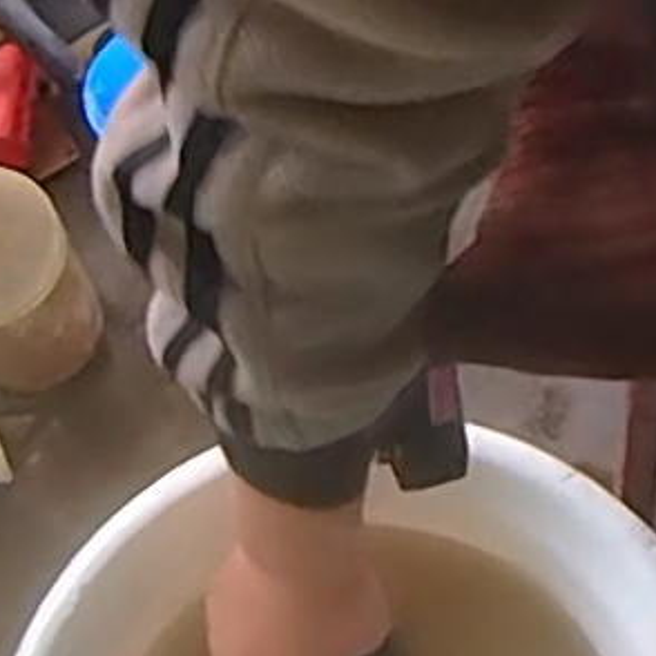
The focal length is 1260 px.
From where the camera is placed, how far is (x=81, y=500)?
2.322 ft

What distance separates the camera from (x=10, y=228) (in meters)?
0.650

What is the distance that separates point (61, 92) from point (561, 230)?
46.0cm

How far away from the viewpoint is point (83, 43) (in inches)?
32.32

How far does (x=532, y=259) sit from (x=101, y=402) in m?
0.365

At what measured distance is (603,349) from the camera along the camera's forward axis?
1.369 ft

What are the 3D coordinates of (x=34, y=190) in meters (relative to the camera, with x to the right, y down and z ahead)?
(-0.151, -0.070, 0.659)

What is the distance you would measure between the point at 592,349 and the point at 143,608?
272 mm

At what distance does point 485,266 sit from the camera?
17.03 inches

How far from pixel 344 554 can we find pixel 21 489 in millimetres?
272

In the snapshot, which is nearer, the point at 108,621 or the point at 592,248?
the point at 592,248

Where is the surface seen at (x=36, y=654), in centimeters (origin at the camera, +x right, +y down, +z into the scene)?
(-12.7, 14.3, 54.5)

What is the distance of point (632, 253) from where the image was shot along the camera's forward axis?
43.7cm

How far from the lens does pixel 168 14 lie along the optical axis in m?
0.302

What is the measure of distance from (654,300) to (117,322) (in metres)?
0.398

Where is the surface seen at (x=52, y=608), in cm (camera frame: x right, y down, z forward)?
(-12.2, 12.4, 55.2)

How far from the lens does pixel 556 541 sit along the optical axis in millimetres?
592

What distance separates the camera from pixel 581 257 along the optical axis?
0.435 metres

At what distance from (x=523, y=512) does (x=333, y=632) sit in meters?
0.128
